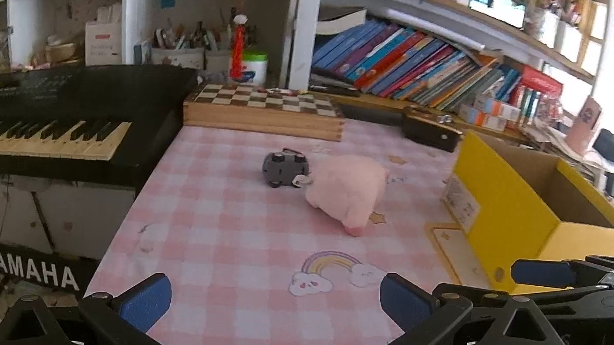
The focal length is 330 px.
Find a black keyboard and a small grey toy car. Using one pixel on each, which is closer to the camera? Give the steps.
Black keyboard: pixel (47, 118), depth ~ 49.8 cm
Small grey toy car: pixel (284, 168), depth ~ 41.6 cm
Comparison: 41.6 < 49.8
Closer: small grey toy car
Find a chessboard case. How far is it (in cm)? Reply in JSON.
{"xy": [264, 112], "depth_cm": 55.0}
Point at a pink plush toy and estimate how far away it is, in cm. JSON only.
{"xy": [345, 187], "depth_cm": 33.8}
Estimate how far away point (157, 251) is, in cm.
30.6
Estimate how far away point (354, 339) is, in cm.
24.8
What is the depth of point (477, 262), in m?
0.34
